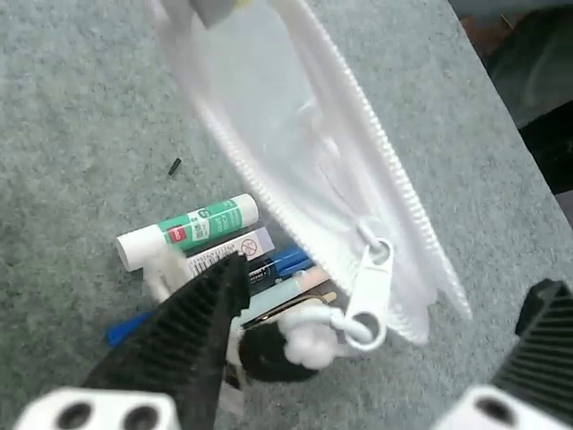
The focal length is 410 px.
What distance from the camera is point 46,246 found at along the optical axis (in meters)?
0.207

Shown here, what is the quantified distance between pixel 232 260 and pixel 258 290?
0.438 ft

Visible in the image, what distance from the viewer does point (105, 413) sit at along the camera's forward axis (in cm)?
7.1

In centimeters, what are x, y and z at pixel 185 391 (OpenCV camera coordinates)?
(-1.9, 3.5, 7.9)

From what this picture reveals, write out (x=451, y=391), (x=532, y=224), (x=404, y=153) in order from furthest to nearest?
(x=532, y=224) > (x=404, y=153) > (x=451, y=391)

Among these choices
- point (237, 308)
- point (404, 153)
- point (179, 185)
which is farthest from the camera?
point (404, 153)

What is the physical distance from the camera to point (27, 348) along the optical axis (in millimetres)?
191

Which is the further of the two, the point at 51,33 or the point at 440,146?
the point at 440,146

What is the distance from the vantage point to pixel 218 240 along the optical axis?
0.239 metres

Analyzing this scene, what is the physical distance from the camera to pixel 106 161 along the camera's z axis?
0.233 meters

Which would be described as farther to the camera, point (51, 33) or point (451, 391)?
point (451, 391)

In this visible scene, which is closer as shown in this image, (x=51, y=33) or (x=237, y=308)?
(x=237, y=308)

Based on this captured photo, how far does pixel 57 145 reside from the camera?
0.223 metres

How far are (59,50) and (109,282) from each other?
13.9cm

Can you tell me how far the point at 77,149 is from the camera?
0.747 ft

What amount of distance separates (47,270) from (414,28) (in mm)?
380

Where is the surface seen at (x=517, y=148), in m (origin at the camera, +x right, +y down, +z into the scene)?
(0.243, -0.063, 0.422)

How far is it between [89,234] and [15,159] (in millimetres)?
53

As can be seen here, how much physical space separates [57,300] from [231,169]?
0.123 m

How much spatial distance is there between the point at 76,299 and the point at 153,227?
0.051m

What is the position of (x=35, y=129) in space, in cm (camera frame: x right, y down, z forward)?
(-13.3, -4.3, 22.1)

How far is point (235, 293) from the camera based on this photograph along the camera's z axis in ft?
0.383

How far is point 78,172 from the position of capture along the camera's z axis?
0.224 meters
